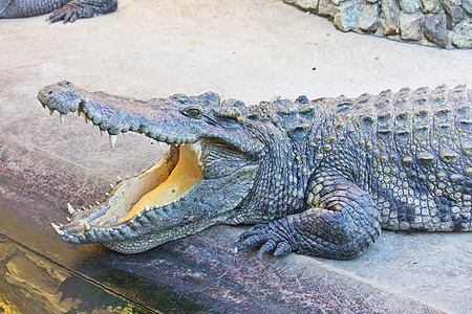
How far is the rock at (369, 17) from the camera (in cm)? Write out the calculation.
Edge pixels: (369, 3), (369, 32)
Actual size ≈ 36.8 cm
Size in the image = 32 − 3 = 29 px
Focal length ≈ 510 px
Depth = focal length × actual size ÷ size in the image = 510 × 36.8 ÷ 29 = 647.2 cm
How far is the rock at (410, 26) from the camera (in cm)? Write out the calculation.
Edge pixels: (411, 13), (411, 40)
Actual size ≈ 33.4 cm
Size in the image = 40 − 13 = 27 px
Depth = focal length × actual size ÷ size in the image = 510 × 33.4 ÷ 27 = 630.9 cm
